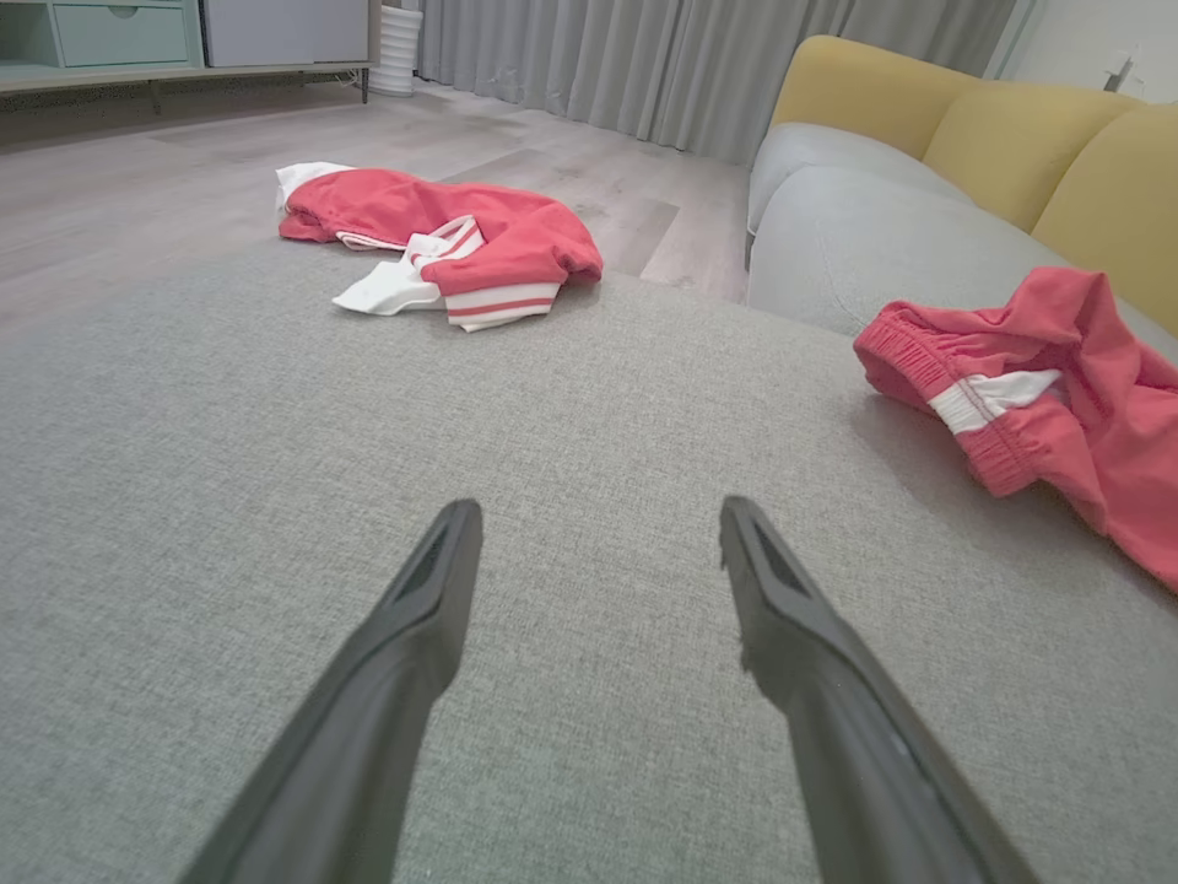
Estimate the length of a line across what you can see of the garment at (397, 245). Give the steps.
True span ~ 21.7 cm
Endpoints: (280, 228), (600, 275)
Span in pixels = sqrt((600 - 280)**2 + (275 - 228)**2) = 323 px
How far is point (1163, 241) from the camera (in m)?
0.963
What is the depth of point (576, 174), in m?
2.313
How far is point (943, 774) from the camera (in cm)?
5.9
